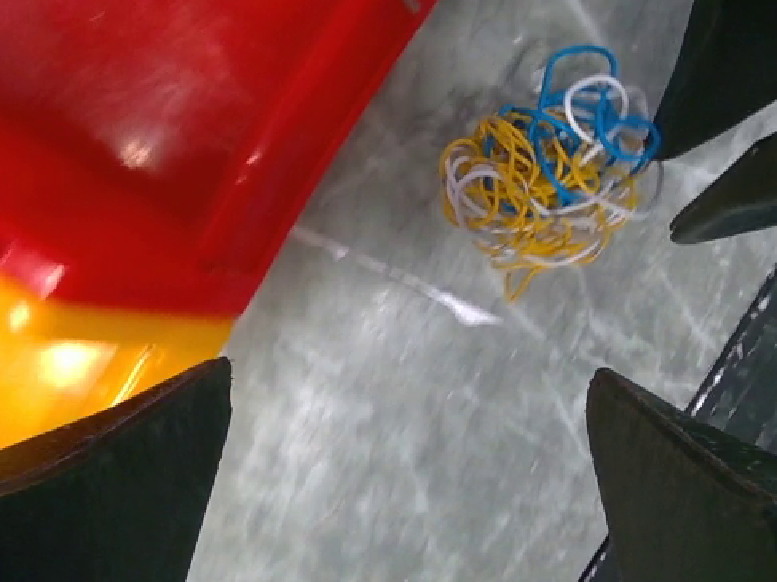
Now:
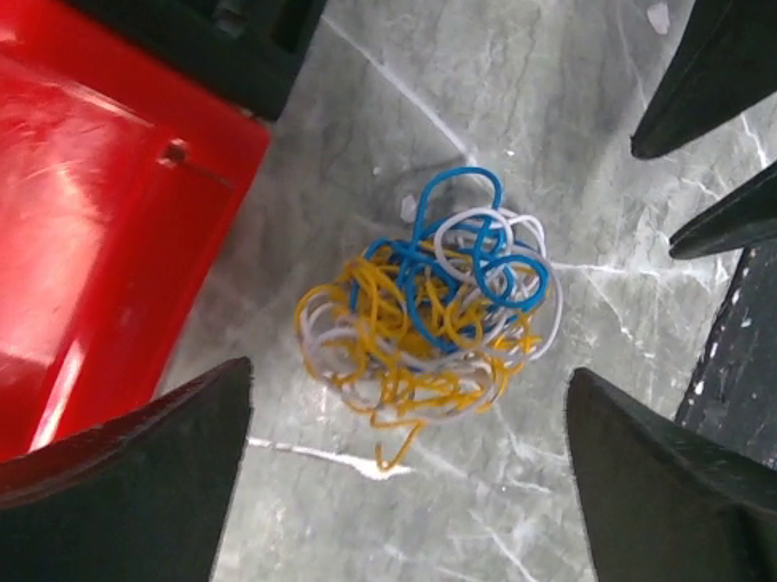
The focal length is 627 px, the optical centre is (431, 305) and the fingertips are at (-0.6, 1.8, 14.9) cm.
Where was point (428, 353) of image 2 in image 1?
[550, 202]
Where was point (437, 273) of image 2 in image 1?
[564, 131]
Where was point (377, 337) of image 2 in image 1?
[513, 182]
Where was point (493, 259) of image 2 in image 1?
[613, 120]
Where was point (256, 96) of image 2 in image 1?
out of view
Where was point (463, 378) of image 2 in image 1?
[575, 229]
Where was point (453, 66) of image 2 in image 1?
out of view
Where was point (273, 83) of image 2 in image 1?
out of view
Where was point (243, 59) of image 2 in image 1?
out of view
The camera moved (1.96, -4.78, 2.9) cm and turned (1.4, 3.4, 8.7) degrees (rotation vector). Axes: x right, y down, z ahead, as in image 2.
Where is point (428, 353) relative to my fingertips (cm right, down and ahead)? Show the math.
Same point in image 1: (550, 202)
Lens distortion: small
With the camera's turn undone = (550, 202) rotated by (-1.4, -3.4, -8.7) degrees = (496, 205)
Parallax in y = 205 - 353 = -148 px
Pixels from centre = 205 - 305 = -100 px
Depth = (focal length * move down - pixels from centre * move ahead) / parallax = (627 * (-4.78) - (-100) * 2.9) / (-148) = (-2997.06 - (-290)) / (-148) = -2707.06 / (-148) = 18.3 cm
Right of the camera = (x - centre x) * depth / focal length = (428 - 431) * 18.3 / 627 = -0.1 cm
Down from the camera = (y - centre y) * depth / focal length = (353 - 305) * 18.3 / 627 = 1.4 cm
From the fingertips = (right, down, depth) - fingertips = (-0.1, 1.4, 18.3) - (-0.6, 1.8, 14.9) = (0.5, -0.4, 3.4) cm
Is that point where the fingertips would close? no
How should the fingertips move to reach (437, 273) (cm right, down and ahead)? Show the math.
Same point in image 1: (564, 131)
Lens distortion: small
With the camera's turn undone = (564, 131) rotated by (-1.4, -3.4, -8.7) degrees = (499, 134)
Parallax in y = 134 - 273 = -139 px
Pixels from centre = 134 - 305 = -171 px
Depth = (focal length * move down - pixels from centre * move ahead) / parallax = (627 * (-4.78) - (-171) * 2.9) / (-139) = (-2997.06 - (-495.9)) / (-139) = -2501.16 / (-139) = 18.0 cm
Right of the camera = (x - centre x) * depth / focal length = (437 - 431) * 18.0 / 627 = 0.2 cm
Down from the camera = (y - centre y) * depth / focal length = (273 - 305) * 18.0 / 627 = -0.9 cm
From the fingertips = (right, down, depth) - fingertips = (0.2, -0.9, 18.0) - (-0.6, 1.8, 14.9) = (0.8, -2.7, 3.1) cm
Is that point where the fingertips would close? no
